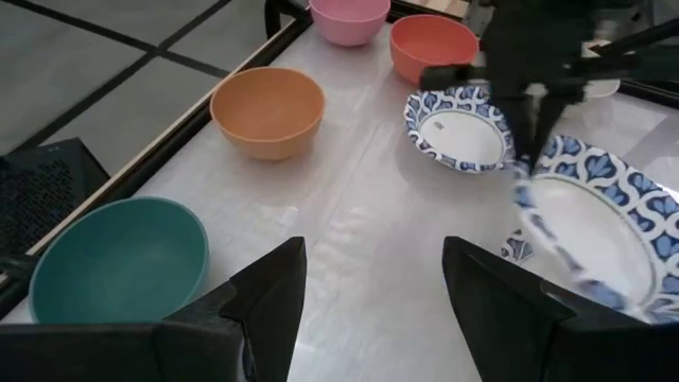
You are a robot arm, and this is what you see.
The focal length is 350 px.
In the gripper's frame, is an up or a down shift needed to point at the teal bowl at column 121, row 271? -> Down.
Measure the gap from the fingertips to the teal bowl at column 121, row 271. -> 0.363 metres.
